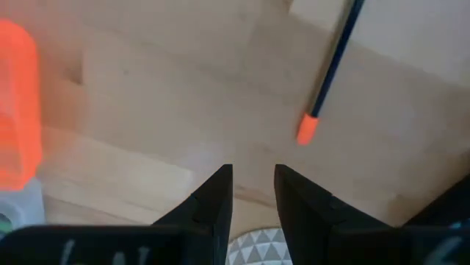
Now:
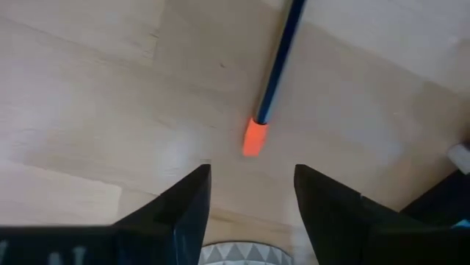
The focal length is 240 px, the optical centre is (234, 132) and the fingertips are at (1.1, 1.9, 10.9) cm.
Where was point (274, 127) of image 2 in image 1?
[324, 121]
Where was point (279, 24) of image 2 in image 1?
[332, 42]
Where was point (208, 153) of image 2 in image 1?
[267, 141]
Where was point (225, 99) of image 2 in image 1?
[287, 98]
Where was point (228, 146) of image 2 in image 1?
[284, 136]
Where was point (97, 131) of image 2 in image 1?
[181, 123]
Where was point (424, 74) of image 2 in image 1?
[450, 80]
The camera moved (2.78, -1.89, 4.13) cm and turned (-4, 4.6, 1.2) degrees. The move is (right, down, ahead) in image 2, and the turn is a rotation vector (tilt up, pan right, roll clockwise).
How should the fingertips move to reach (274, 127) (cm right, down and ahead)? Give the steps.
Same point in image 1: (324, 121)
Lens distortion: small
Corrected for the turn = (324, 121) rotated by (4, -4.6, -1.2) degrees = (303, 103)
Shift in x = 303 - 274 = 29 px
Pixels from centre = 303 - 234 = 69 px
Depth = (focal length * move right - pixels from centre * move ahead) / shift = (240 * 2.78 - 69 * 4.13) / 29 = (667.2 - 284.97) / 29 = 382.23 / 29 = 13.2 cm
Right of the camera = (x - centre x) * depth / focal length = (274 - 234) * 13.2 / 240 = 2.2 cm
Down from the camera = (y - centre y) * depth / focal length = (127 - 132) * 13.2 / 240 = -0.3 cm
From the fingertips = (right, down, depth) - fingertips = (2.2, -0.3, 13.2) - (1.1, 1.9, 10.9) = (1.1, -2.2, 2.3) cm
Between the fingers? no
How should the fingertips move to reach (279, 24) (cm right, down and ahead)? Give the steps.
Same point in image 1: (332, 42)
Lens distortion: small
Corrected for the turn = (332, 42) rotated by (4, -4.6, -1.2) degrees = (311, 23)
Shift in x = 311 - 279 = 32 px
Pixels from centre = 311 - 234 = 77 px
Depth = (focal length * move right - pixels from centre * move ahead) / shift = (240 * 2.78 - 77 * 4.13) / 32 = (667.2 - 318.01) / 32 = 349.19 / 32 = 10.9 cm
Right of the camera = (x - centre x) * depth / focal length = (279 - 234) * 10.9 / 240 = 2.0 cm
Down from the camera = (y - centre y) * depth / focal length = (24 - 132) * 10.9 / 240 = -4.9 cm
From the fingertips = (right, down, depth) - fingertips = (2.0, -4.9, 10.9) - (1.1, 1.9, 10.9) = (0.9, -6.8, 0.0) cm
Between the fingers? no
